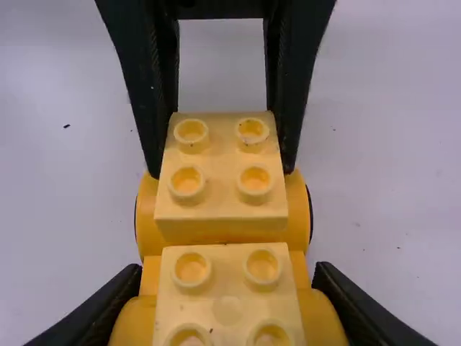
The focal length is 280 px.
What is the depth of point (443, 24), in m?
0.249
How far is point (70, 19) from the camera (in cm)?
24.6
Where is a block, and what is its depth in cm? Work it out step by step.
Position in the image: (226, 295)
Opposite edges: (158, 295), (296, 293)
Apparent span = sqrt((296 - 158)^2 + (295 - 293)^2) = 138 px
True span: about 3.1 cm
Distance = focal length * true span / apparent span = 280 * 3.1 / 138 = 6.3 cm
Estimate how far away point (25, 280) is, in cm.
10.4
